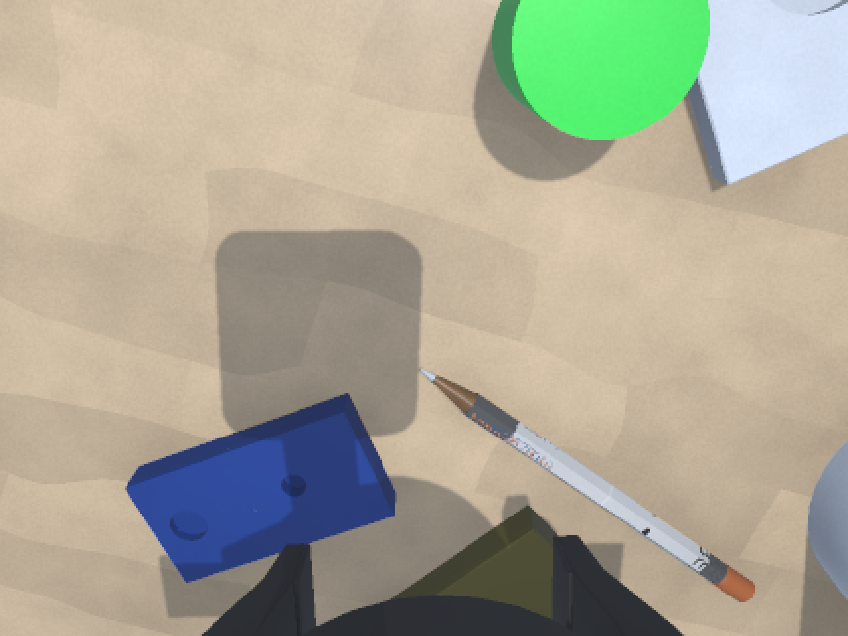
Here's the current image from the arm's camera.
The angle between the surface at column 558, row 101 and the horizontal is 0°.
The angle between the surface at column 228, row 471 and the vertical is 90°.
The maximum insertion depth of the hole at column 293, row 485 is 0.5 cm.
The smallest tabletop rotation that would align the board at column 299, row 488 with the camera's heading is 68°.
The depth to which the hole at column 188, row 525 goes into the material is 0.3 cm.
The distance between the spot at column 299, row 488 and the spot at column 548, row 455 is 7.3 cm.
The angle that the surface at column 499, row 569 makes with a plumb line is 89°.
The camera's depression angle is 69°.
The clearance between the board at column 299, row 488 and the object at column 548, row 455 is 2.3 cm.
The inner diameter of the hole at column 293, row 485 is 0.8 cm.
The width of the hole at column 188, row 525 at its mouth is 1.1 cm.
